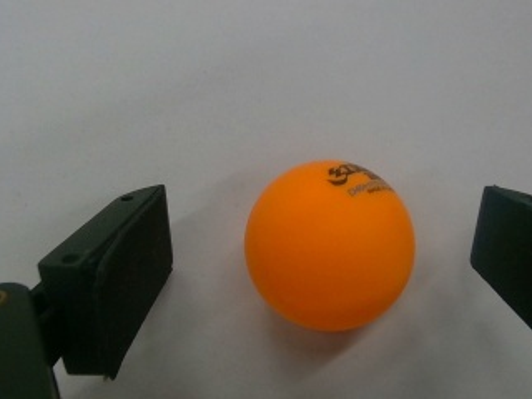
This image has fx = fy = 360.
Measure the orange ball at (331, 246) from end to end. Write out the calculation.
Physical size ≈ 3.9 cm
Opposite edges: (253, 207), (406, 284)
Apparent size = sqrt((406 - 253)^2 + (284 - 207)^2) = 171 px
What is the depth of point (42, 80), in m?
0.126
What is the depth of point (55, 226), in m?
0.105
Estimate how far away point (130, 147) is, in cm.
11.8
